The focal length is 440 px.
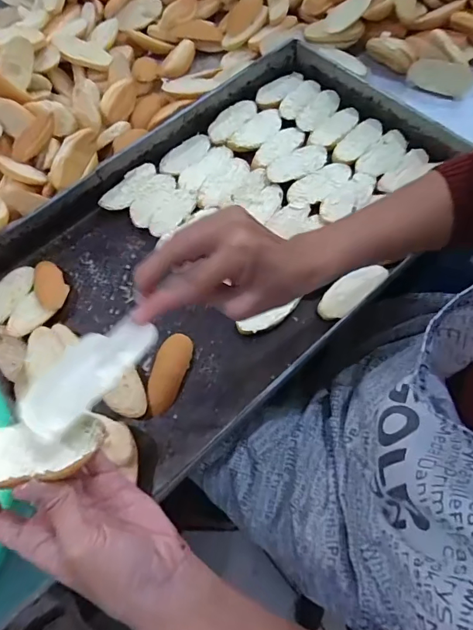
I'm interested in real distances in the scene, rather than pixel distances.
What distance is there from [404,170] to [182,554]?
0.51 metres

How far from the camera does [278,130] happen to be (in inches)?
24.61

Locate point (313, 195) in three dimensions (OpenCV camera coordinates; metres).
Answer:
(0.101, -0.159, 0.575)

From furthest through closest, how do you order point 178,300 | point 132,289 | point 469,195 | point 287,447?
point 132,289
point 287,447
point 469,195
point 178,300

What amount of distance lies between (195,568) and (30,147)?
53.7cm

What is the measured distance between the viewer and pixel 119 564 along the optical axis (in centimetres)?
28.0

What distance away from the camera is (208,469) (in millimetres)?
535

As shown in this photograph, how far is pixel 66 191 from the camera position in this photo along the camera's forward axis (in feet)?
1.78

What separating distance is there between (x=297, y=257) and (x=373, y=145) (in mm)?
356

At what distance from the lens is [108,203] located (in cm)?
59.1

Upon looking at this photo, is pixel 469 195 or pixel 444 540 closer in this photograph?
pixel 444 540

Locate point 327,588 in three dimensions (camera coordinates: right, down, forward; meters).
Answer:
(0.091, 0.272, 0.470)

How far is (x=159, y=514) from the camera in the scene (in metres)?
0.32

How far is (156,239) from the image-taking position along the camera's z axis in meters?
0.57

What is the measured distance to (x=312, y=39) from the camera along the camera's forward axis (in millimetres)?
679

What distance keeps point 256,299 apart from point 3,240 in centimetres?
38.1

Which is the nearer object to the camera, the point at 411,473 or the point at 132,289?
the point at 411,473

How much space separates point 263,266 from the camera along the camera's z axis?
1.003 ft

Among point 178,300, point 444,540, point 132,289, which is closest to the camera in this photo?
point 444,540

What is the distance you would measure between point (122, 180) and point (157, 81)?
0.22 meters

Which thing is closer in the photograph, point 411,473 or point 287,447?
point 411,473

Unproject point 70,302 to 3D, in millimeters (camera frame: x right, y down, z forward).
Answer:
(-204, -17, 549)

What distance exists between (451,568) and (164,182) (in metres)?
0.51
